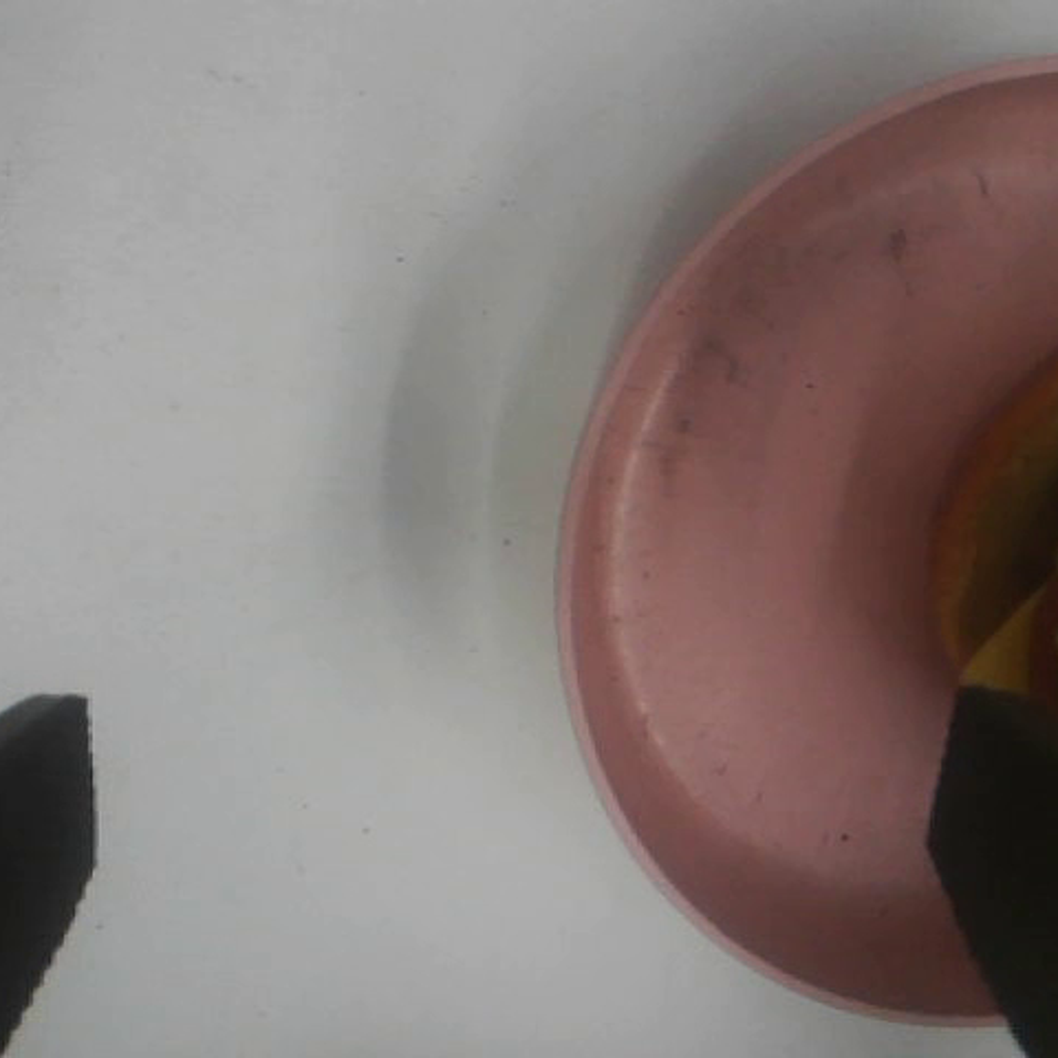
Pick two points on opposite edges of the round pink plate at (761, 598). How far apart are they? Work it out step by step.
True size ≈ 18.5 cm
Edge pixels: (723, 935), (997, 74)
Size in pixels = √((997 - 723)² + (935 - 74)²) = 904 px
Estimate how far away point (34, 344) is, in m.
0.223
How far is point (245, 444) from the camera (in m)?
0.233
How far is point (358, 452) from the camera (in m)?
0.237
